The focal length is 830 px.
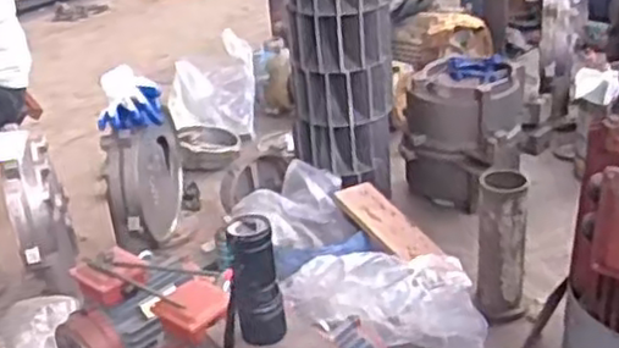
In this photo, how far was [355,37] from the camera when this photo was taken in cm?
179.9

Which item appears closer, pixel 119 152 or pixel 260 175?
pixel 119 152

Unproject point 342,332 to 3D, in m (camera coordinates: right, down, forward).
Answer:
(0.051, 0.248, 1.278)

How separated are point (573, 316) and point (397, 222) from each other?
521 mm

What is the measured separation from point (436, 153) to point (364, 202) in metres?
0.285

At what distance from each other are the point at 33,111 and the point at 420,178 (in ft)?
3.182

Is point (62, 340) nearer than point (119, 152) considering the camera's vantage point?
Yes

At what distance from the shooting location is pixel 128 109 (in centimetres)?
167.9

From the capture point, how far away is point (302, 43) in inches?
71.77

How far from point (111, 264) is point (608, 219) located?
796 millimetres

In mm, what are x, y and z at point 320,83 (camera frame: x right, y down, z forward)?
(23, -197, 1852)

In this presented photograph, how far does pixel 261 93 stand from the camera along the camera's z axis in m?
2.524

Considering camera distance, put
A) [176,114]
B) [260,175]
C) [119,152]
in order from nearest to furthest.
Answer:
[119,152], [260,175], [176,114]

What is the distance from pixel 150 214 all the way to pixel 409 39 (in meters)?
1.038

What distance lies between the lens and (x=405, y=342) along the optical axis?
1555mm

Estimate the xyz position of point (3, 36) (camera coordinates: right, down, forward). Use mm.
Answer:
(-721, -322, 1964)

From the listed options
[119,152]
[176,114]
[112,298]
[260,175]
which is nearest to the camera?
[112,298]

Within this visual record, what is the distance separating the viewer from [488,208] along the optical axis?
5.010ft

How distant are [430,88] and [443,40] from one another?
1.704 feet

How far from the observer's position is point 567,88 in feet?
7.280

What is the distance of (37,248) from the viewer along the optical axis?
5.309 ft

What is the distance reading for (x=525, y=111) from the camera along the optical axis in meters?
1.975

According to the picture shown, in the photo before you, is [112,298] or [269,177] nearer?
[112,298]
